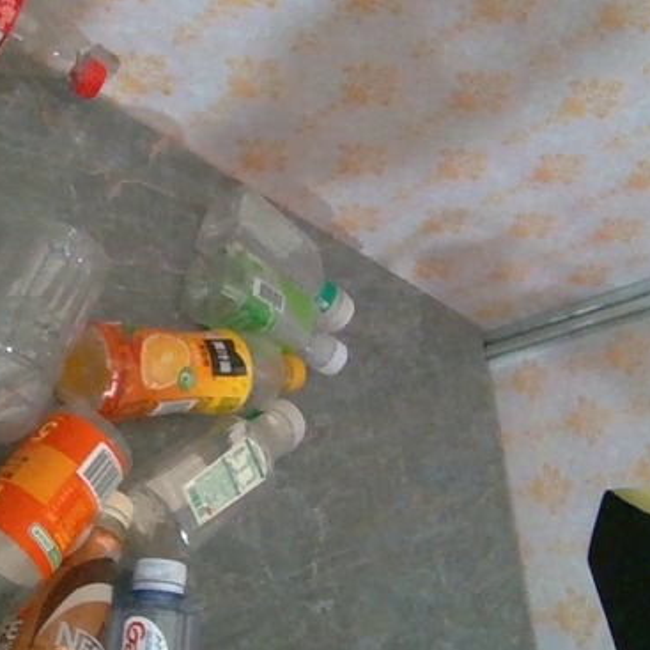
**If I want a cropped picture showing the orange juice bottle at (172, 371) without the brown-labelled bottle at (55, 640), should I cut from the left or right side? Return JSON.**
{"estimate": "left"}

**If someone said the camera shows the orange juice bottle at (172, 371) on the gripper's left, would you agree or disagree? Return JSON.**
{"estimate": "agree"}

